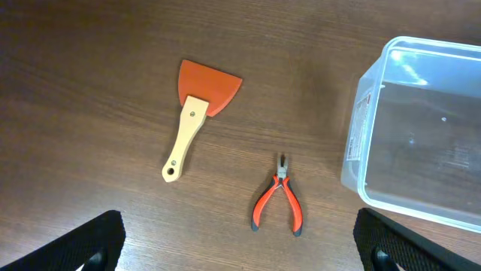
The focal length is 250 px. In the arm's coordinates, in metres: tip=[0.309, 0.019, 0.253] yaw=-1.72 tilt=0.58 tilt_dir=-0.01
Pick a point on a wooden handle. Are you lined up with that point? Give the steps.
Wooden handle: pixel (192, 115)
Spot straight below the gripper: (256, 181)
Error right in the image ≈ -0.093 m
Error up in the image ≈ 0.095 m
Image right, in the arm's axes = (cos(yaw), sin(yaw)) = (cos(-1.72), sin(-1.72)) = (-0.149, -0.989)
Image up, in the arm's axes = (-sin(yaw), cos(yaw)) = (0.989, -0.149)
Move = error right · image right + error up · image up = -0.093 · (-0.149, -0.989) + 0.095 · (0.989, -0.149) = (0.108, 0.078) m
Target = tip + move = (0.309, 0.019) + (0.108, 0.078) = (0.417, 0.097) m
Distance to move = √(0.108² + 0.078²) = 0.133 m
Lined up (within 0.02 m)? 0.133 ≥ 0.02, so no
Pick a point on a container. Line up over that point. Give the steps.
Container: pixel (411, 166)
Spot straight below the gripper: (256, 181)
Error right in the image ≈ 0.218 m
Error up in the image ≈ 0.023 m
Image right, in the arm's axes = (cos(yaw), sin(yaw)) = (cos(-1.72), sin(-1.72)) = (-0.149, -0.989)
Image up, in the arm's axes = (-sin(yaw), cos(yaw)) = (0.989, -0.149)
Move = error right · image right + error up · image up = 0.218 · (-0.149, -0.989) + 0.023 · (0.989, -0.149) = (-0.010, -0.219) m
Target = tip + move = (0.309, 0.019) + (-0.010, -0.219) = (0.299, -0.200) m
Distance to move = √((-0.010)² + (-0.219)²) = 0.219 m
Lined up before the move (within 0.02 m)? 0.219 ≥ 0.02, so no
